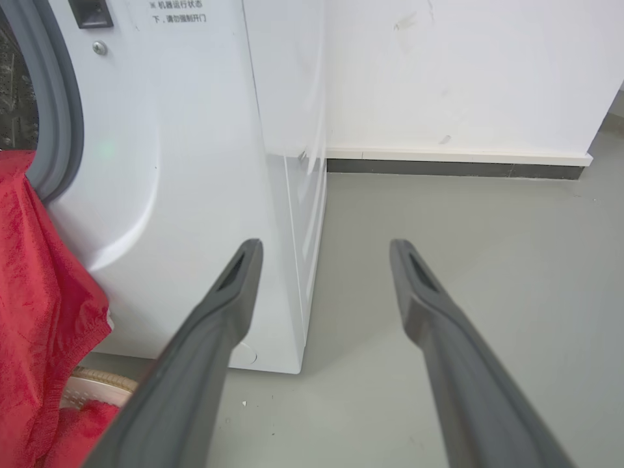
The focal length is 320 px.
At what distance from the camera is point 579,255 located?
644mm

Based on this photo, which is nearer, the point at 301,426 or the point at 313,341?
the point at 301,426

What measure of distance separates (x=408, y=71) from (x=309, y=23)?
0.408 meters

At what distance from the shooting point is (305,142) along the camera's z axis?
1.368ft

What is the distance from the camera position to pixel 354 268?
65.9cm

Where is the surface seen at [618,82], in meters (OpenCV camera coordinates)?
(0.693, -0.342, 0.665)

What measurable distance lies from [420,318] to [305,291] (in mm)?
392

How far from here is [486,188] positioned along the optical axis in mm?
824

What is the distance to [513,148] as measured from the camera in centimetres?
79.7

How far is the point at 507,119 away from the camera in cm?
75.5

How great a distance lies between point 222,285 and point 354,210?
72.0cm

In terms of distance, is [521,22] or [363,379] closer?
[363,379]

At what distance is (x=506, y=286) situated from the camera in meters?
0.601

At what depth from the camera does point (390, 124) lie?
0.810 m

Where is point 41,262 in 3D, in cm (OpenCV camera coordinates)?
(-26.2, 2.7, 30.8)

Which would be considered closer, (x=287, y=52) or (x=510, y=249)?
(x=287, y=52)

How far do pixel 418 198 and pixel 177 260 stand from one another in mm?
654
